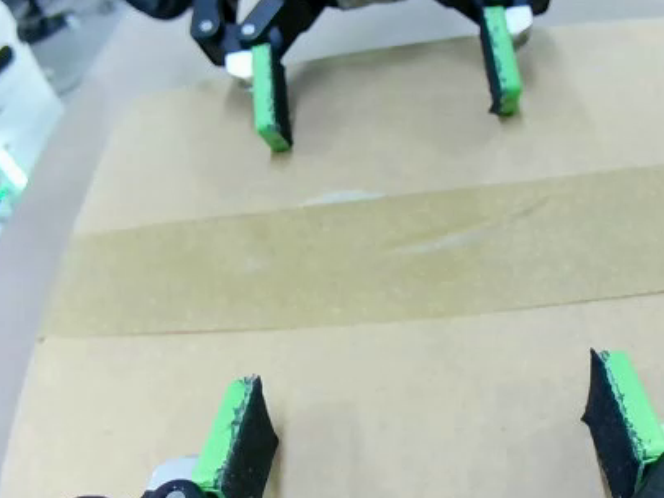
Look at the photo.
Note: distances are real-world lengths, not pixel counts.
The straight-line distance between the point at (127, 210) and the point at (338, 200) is 3.3 inches.
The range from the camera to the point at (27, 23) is 112.5 inches.
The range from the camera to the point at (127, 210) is 8.7 inches.
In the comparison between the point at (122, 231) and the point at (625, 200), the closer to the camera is the point at (625, 200).
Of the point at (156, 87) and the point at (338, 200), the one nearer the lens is the point at (338, 200).
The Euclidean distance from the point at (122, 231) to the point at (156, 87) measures 13.1 inches.
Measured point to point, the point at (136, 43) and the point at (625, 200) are 21.3 inches apart.
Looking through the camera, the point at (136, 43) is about 22.8 inches away.
